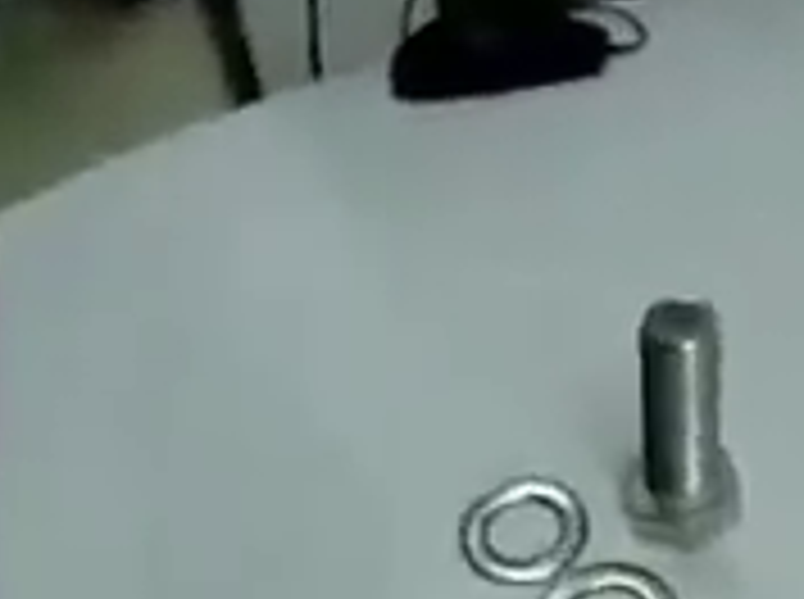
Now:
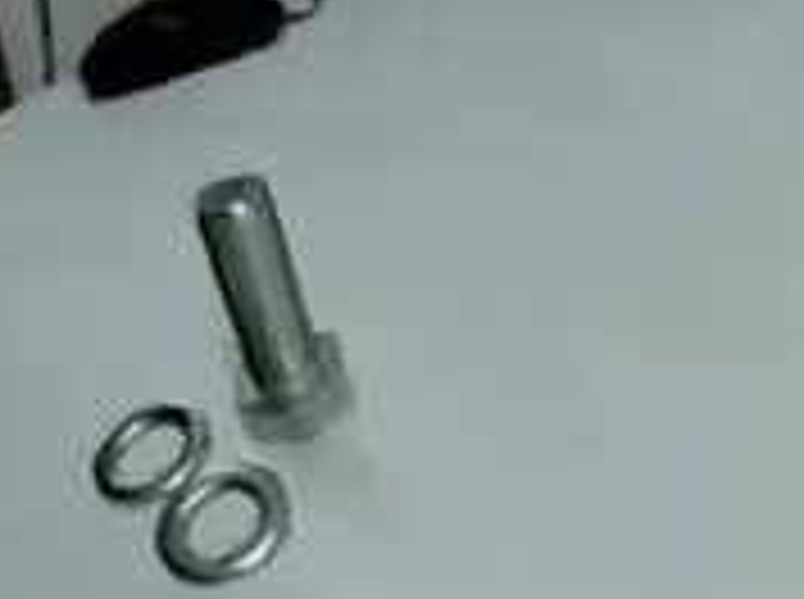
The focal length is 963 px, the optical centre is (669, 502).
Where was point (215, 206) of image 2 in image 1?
[664, 337]
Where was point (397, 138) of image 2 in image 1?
[748, 214]
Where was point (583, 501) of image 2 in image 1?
out of view
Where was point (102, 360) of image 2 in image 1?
[453, 410]
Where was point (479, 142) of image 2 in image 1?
out of view
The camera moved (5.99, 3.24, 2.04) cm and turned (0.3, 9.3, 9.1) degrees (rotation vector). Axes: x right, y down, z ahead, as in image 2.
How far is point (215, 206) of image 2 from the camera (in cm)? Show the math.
Match in image 1: (664, 337)
Lens distortion: too large to triangulate
Estimated depth ≈ 19.2 cm
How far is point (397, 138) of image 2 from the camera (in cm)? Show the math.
Match in image 1: (748, 214)
Lens distortion: too large to triangulate
Estimated depth ≈ 34.7 cm
